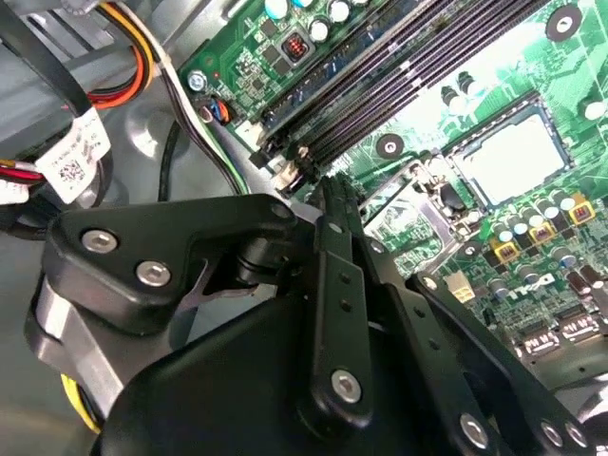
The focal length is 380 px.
the surface at (484, 225) distance from viewpoint - 7 inches
depth at the surface at (150, 295) - 3 inches
measured depth of the surface at (544, 41) - 6 inches
